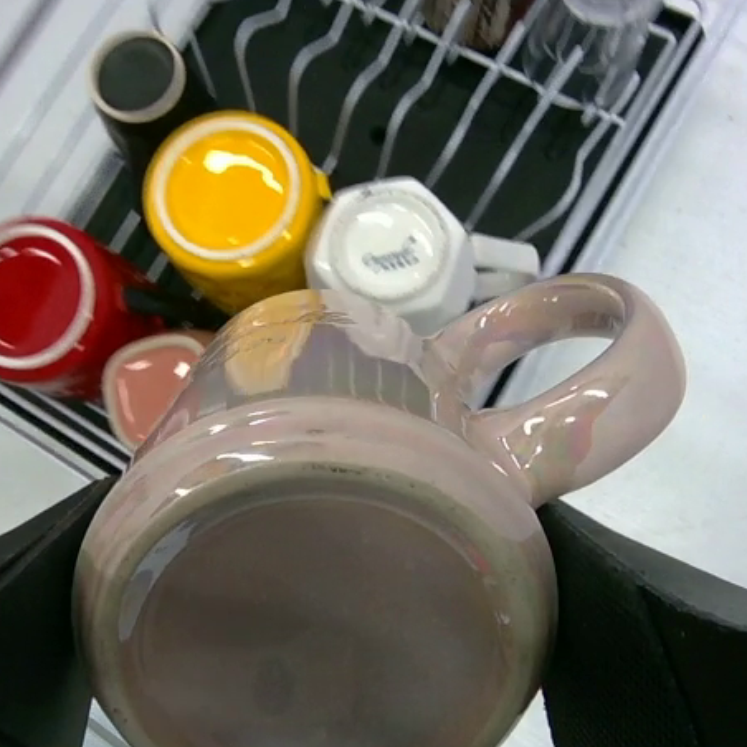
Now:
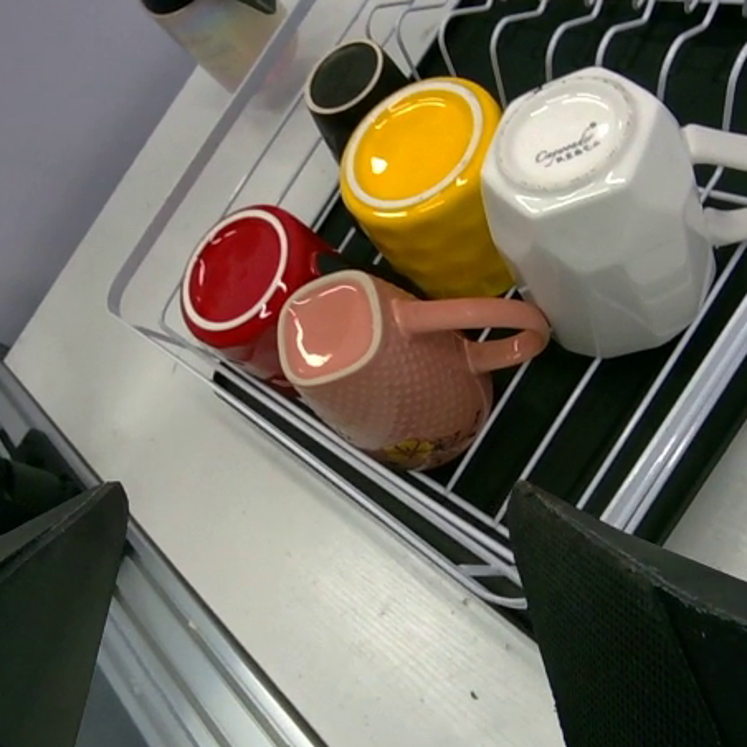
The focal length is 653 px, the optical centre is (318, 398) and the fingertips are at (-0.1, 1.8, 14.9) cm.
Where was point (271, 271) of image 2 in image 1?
[75, 307]
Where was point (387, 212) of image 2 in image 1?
[204, 259]
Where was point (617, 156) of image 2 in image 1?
[433, 279]
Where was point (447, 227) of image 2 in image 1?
[263, 278]
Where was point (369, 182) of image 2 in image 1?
[182, 221]
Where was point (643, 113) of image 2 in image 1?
[453, 241]
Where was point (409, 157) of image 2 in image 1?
[223, 201]
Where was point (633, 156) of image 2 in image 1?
[445, 279]
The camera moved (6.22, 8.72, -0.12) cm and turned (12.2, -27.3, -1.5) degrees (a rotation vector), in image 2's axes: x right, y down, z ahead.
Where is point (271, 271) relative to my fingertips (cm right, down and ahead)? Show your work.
Match in image 1: (75, 307)
Lens distortion: small
Corrected for the turn = (75, 307) rotated by (-12.2, 27.3, 1.5) degrees = (399, 449)
Shift in y = 449 - 271 = 178 px
Pixels from centre = 449 - 398 = 51 px
Depth = (focal length * move down - pixels from centre * move ahead) / shift = (653 * 8.72 - 51 * (-0.12)) / 178 = (5694.16 - (-6.12)) / 178 = 5700.28 / 178 = 32.0 cm
Right of the camera = (x - centre x) * depth / focal length = (271 - 318) * 32.0 / 653 = -2.3 cm
Down from the camera = (y - centre y) * depth / focal length = (271 - 398) * 32.0 / 653 = -6.2 cm
Offset = (right, down, depth) - fingertips = (-2.3, -6.2, 32.0) - (-0.1, 1.8, 14.9) = (-2.2, -8.0, 17.1) cm
Between the fingers? no
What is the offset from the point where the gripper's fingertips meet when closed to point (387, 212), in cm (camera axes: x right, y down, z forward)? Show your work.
Match in image 1: (204, 259)
Lens distortion: small
Corrected for the turn = (204, 259) rotated by (-12.2, 27.3, 1.5) degrees = (525, 402)
Shift in y = 402 - 212 = 190 px
Pixels from centre = 402 - 398 = 4 px
Depth = (focal length * move down - pixels from centre * move ahead) / shift = (653 * 8.72 - 4 * (-0.12)) / 190 = (5694.16 - (-0.48)) / 190 = 5694.64 / 190 = 30.0 cm
Right of the camera = (x - centre x) * depth / focal length = (387 - 318) * 30.0 / 653 = 3.2 cm
Down from the camera = (y - centre y) * depth / focal length = (212 - 398) * 30.0 / 653 = -8.5 cm
Offset = (right, down, depth) - fingertips = (3.2, -8.5, 30.0) - (-0.1, 1.8, 14.9) = (3.3, -10.3, 15.1) cm
Between the fingers? no
